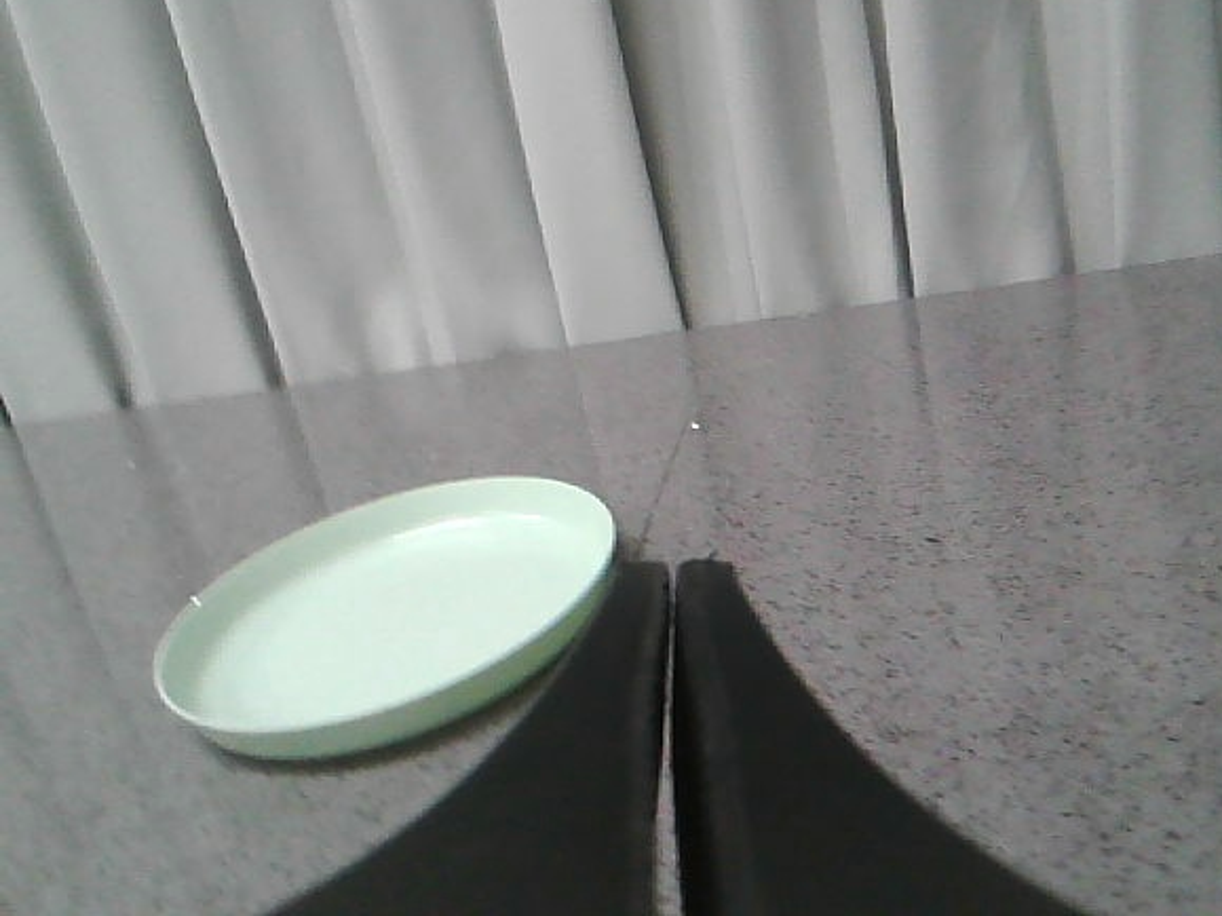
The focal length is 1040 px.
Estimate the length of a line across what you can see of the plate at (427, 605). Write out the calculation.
Physical size ≈ 18.0 cm
Opposite edges: (165, 706), (616, 533)
Size in pixels = √((616 - 165)² + (706 - 533)²) = 483 px
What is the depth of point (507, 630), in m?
0.414
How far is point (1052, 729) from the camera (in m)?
0.300
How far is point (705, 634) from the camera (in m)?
0.097
